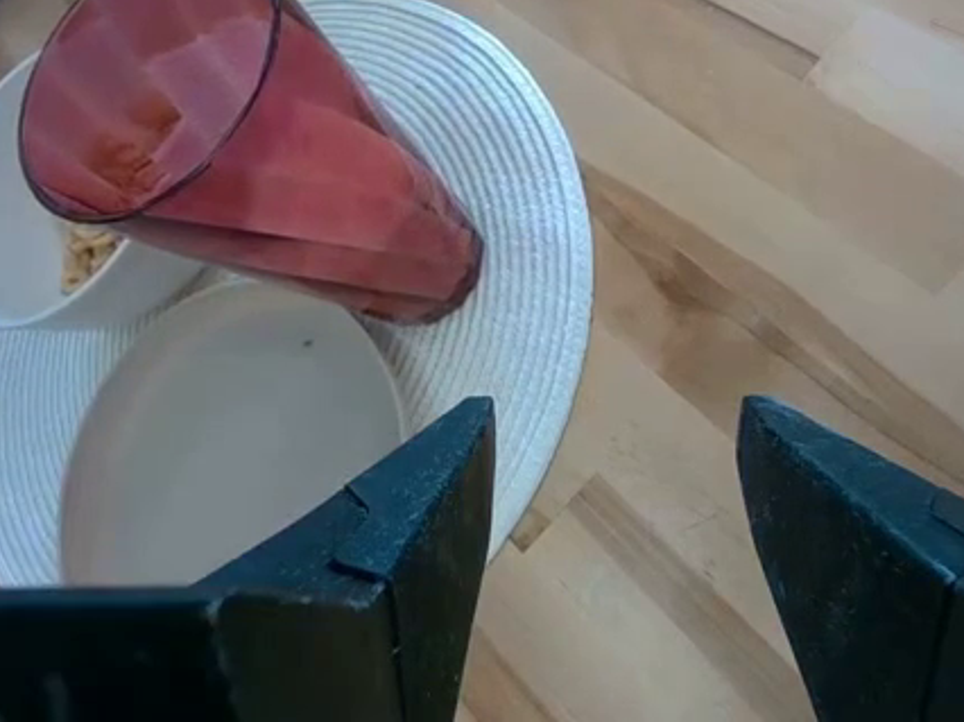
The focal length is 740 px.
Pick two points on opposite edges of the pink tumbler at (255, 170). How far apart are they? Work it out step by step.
Physical size ≈ 7.6 cm
Edge pixels: (226, 265), (305, 17)
Size in pixels = √((305 - 226)² + (265 - 17)²) = 260 px
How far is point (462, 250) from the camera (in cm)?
31.4
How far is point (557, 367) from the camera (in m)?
0.307
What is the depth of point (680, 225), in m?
0.310
